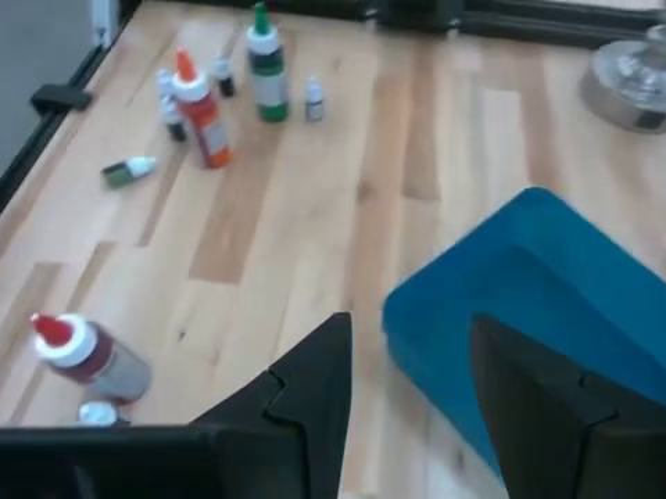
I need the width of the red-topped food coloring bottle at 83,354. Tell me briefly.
roughly 1.3 inches

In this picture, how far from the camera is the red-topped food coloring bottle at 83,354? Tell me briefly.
About 10.2 inches.

